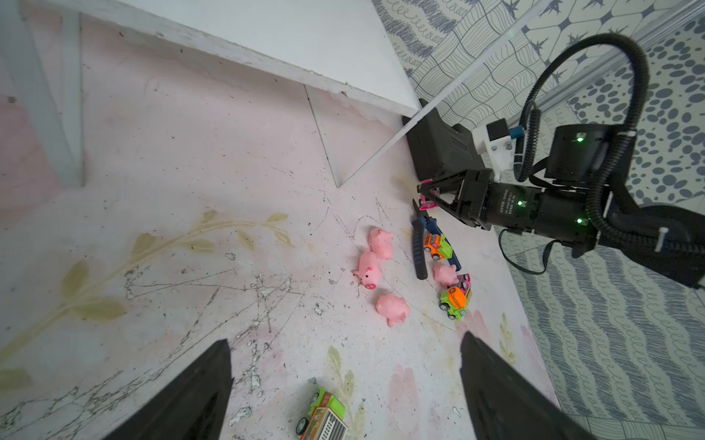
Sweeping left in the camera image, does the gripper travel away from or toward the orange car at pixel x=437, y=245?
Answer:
Away from.
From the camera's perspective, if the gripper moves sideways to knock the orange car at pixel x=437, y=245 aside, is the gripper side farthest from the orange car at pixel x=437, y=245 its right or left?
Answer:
Left.
